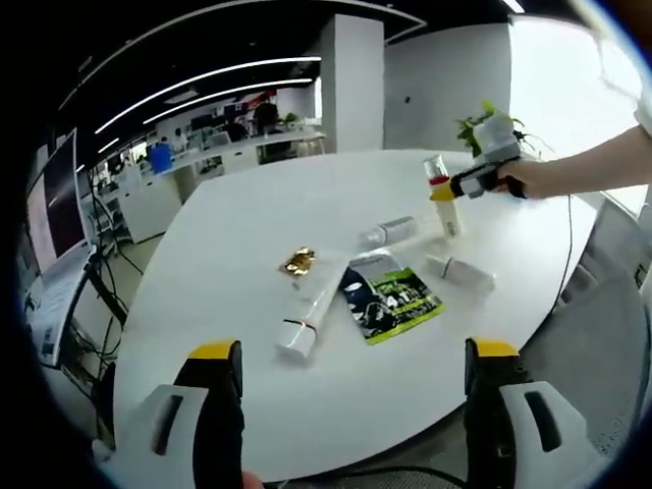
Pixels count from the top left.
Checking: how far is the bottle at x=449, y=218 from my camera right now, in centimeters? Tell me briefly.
Relative to the camera, the bottle at x=449, y=218 sits at a depth of 36.1 cm.

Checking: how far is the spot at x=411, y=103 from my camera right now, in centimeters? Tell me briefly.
Relative to the camera, the spot at x=411, y=103 sits at a depth of 259.1 cm.

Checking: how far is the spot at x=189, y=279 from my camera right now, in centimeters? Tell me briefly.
Relative to the camera, the spot at x=189, y=279 sits at a depth of 32.3 cm.

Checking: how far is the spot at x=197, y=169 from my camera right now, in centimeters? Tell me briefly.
Relative to the camera, the spot at x=197, y=169 sits at a depth of 381.3 cm.

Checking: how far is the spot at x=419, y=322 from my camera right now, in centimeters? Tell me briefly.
Relative to the camera, the spot at x=419, y=322 sits at a depth of 25.5 cm.

